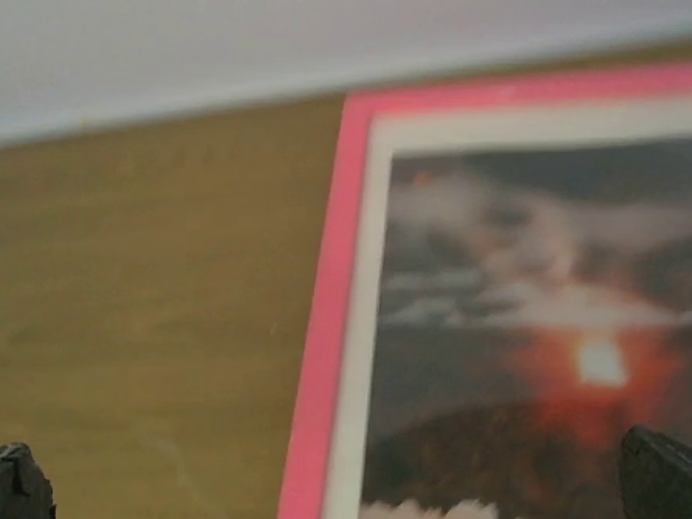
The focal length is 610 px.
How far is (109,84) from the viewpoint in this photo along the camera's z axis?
554mm

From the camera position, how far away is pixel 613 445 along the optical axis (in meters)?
0.30

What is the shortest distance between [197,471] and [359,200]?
206mm

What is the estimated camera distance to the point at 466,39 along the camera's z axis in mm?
519

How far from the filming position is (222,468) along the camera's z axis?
339mm

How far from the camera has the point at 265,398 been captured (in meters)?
0.36

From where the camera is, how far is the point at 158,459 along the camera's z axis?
1.146 feet

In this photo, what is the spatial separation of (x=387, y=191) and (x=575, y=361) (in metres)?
0.17

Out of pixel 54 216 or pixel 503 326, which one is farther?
pixel 54 216

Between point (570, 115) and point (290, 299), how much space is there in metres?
0.24

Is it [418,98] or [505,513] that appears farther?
[418,98]

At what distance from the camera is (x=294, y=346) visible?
378 millimetres

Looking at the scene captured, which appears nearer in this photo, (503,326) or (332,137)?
(503,326)

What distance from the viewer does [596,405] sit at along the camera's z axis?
31.5cm

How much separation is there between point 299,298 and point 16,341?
20.8cm

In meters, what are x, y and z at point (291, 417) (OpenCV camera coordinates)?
(-0.031, 0.091, 0.349)

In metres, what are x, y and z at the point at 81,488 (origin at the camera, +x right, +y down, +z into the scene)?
(-0.155, 0.134, 0.347)

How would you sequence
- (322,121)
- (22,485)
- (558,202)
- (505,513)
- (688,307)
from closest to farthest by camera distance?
1. (22,485)
2. (505,513)
3. (688,307)
4. (558,202)
5. (322,121)

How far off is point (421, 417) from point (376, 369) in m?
0.04

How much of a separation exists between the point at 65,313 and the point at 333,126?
252 millimetres

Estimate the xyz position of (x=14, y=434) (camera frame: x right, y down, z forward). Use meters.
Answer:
(-0.211, 0.112, 0.377)

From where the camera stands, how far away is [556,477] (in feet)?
0.97

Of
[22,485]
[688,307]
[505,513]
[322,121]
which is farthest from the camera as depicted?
[322,121]
